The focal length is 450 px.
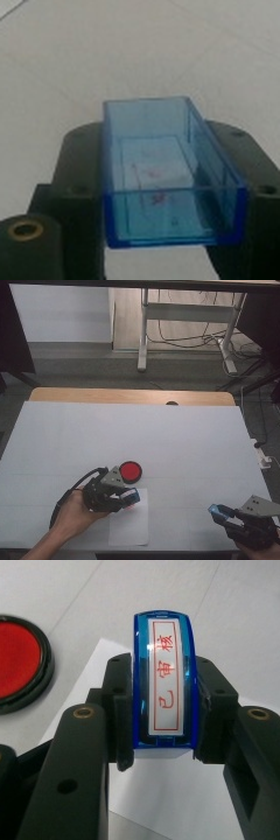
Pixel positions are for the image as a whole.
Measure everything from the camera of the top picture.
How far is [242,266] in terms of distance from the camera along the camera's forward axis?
0.257 feet

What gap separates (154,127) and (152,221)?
0.171 feet

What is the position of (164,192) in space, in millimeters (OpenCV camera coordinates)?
(4, 9, 78)

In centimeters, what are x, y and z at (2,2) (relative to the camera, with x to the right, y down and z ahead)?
(-8.4, -8.3, 26.5)

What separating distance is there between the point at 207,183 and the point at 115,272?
104 millimetres

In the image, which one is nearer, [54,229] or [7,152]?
[54,229]

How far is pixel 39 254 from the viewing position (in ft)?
0.214

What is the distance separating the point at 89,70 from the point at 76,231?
0.170 meters

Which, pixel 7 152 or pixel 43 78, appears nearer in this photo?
pixel 7 152

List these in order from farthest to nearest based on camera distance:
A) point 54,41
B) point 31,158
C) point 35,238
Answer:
point 54,41, point 31,158, point 35,238

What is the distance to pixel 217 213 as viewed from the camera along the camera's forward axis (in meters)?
0.078

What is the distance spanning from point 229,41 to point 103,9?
0.251 feet

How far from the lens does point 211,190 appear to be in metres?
0.078

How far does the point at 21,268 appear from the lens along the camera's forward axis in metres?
0.062

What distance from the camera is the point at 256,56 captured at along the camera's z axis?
0.243 m

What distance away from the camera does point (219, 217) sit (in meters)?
0.078

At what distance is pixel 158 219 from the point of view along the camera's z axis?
0.078 m
